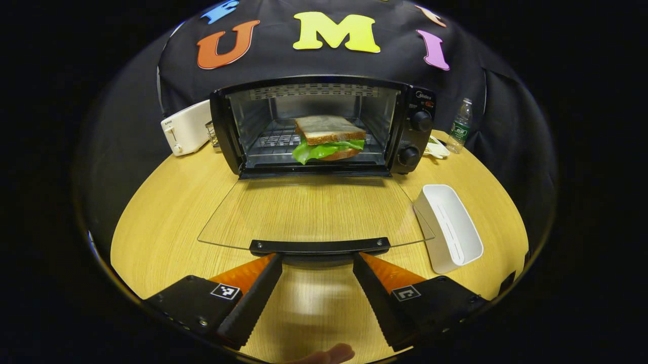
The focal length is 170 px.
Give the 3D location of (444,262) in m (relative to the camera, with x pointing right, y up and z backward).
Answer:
(0.142, -0.103, -0.125)

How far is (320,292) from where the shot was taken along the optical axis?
0.143m

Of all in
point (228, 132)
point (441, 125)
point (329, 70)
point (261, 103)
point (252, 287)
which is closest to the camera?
point (252, 287)

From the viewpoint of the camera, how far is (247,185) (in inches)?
10.94

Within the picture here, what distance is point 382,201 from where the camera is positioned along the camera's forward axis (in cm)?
24.3

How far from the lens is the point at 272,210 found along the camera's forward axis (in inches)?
9.20

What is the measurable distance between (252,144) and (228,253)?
22.4cm

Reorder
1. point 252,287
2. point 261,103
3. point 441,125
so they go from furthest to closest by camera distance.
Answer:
point 441,125 → point 261,103 → point 252,287

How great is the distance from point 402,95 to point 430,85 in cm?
54.9

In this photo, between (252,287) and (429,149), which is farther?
(429,149)

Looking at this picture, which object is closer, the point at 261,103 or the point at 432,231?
the point at 432,231

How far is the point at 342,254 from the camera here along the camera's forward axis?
143 millimetres

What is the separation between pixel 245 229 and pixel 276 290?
10.8 centimetres

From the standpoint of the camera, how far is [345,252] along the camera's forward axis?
140mm

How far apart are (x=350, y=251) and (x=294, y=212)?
115 mm

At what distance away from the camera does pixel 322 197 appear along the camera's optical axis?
0.830ft

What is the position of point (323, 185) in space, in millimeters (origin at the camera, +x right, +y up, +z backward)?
(3, -2, -274)

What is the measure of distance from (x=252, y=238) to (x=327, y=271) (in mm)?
111

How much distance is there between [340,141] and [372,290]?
21.6 centimetres

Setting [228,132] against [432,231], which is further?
[228,132]

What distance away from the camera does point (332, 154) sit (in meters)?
0.235

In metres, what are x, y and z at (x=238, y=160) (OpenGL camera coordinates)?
(-0.146, 0.050, -0.255)

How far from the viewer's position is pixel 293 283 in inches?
5.96
